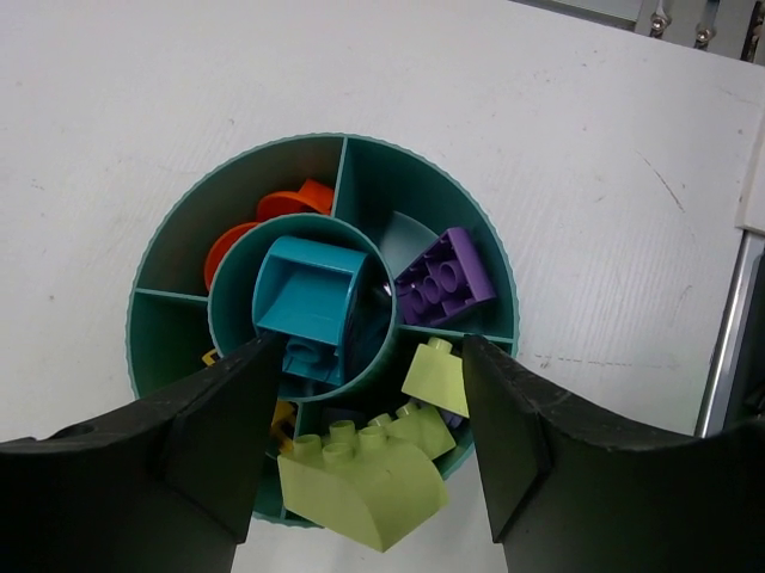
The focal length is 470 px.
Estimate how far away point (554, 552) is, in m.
0.073
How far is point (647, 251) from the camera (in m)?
0.261
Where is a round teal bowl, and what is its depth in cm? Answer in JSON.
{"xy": [397, 202], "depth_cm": 23.0}
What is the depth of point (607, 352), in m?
0.251
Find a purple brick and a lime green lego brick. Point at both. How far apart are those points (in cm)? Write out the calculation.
Purple brick: pixel (445, 283), depth ~ 19.1 cm
Lime green lego brick: pixel (373, 492), depth ~ 12.9 cm
Gap in the image plane ~ 6.5 cm
Depth gap = 19.1 - 12.9 = 6.2 cm
Straight-line distance = sqrt(gap in the image plane**2 + depth gap**2) = sqrt(6.5**2 + 6.2**2) = 9.0 cm
